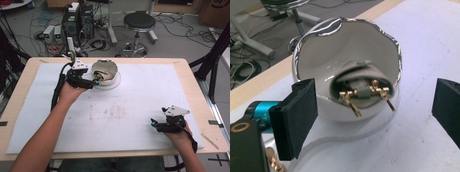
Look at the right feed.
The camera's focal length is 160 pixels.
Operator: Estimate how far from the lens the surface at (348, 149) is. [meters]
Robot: around 0.214m
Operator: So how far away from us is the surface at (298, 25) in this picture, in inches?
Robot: around 46.0in
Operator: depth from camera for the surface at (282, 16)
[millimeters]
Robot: around 1876mm
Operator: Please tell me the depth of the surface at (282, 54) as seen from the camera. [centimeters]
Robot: around 141.6cm
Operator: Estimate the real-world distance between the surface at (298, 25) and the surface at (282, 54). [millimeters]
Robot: around 352mm
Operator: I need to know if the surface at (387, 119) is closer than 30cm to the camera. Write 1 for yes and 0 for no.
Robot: 1
